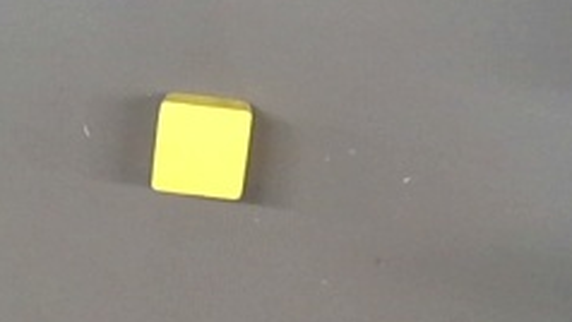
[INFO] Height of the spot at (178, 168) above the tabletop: 4.5 cm
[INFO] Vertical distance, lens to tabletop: 54.9 cm
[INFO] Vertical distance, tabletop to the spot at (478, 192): 0.0 cm
